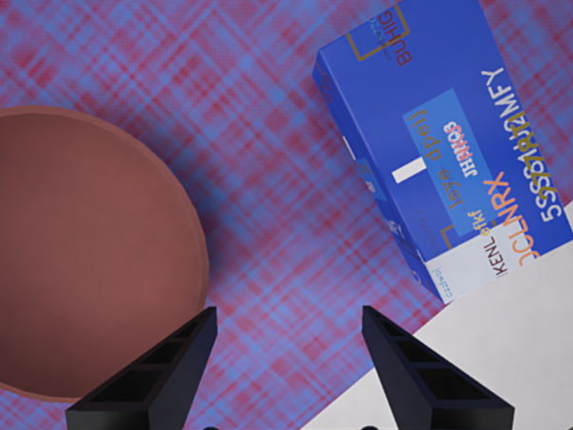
Operator: The box near (x=443, y=139) and the bowl near (x=80, y=251): which is further from the camera?
Robot: the bowl
Operator: The point at (x=152, y=122) — depth?
Robot: 0.139 meters
Operator: What's the length of the vector from the point at (x=308, y=36) to the bowl near (x=80, y=251)?
Robot: 0.158 meters
Operator: Determine whether the point at (x=308, y=36) is located at a distance greater than 0.06 meters from the camera. Yes or no?
Robot: yes
Operator: What's the z-distance of the point at (x=53, y=77) from the camera?
Robot: 0.135 meters
Operator: what is distance of the point at (x=197, y=17) to the camera
Robot: 0.131 meters
Operator: Tell me the distance between the camera and the point at (x=233, y=199).
Robot: 0.144 meters
Operator: depth of the point at (x=511, y=24)
Robot: 0.131 meters
